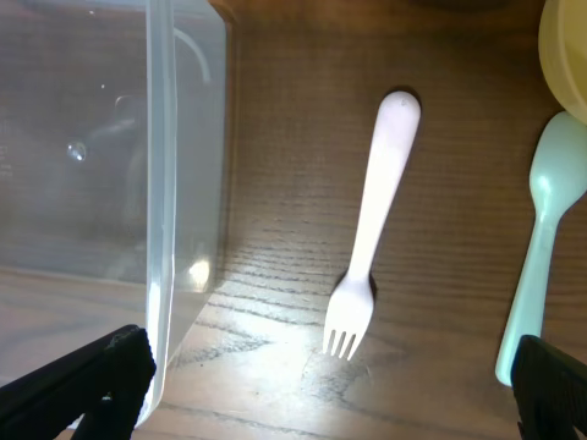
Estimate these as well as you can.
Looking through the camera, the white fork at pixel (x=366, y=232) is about 9 in away.
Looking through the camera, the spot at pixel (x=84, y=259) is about 10 in away.
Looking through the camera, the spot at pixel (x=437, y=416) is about 10 in away.
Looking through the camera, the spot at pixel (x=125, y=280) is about 10 in away.
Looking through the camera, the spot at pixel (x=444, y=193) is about 8 in away.
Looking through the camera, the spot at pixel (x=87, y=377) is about 3 in away.
